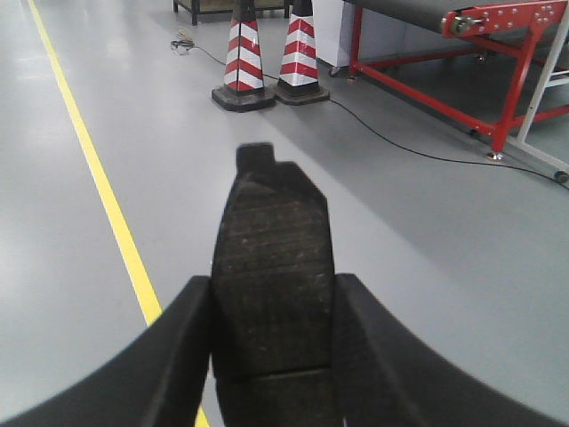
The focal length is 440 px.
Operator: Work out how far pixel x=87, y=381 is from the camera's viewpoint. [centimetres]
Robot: Roughly 8.0 cm from the viewpoint.
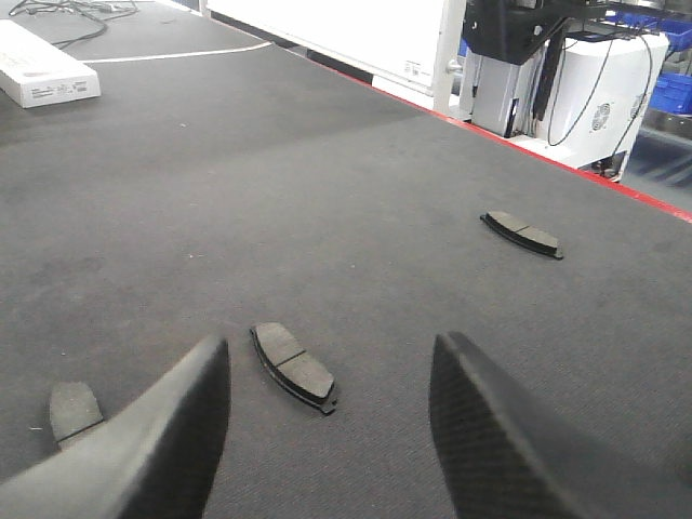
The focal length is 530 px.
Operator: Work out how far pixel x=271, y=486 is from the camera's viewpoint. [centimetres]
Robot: Roughly 36.7 cm from the viewpoint.
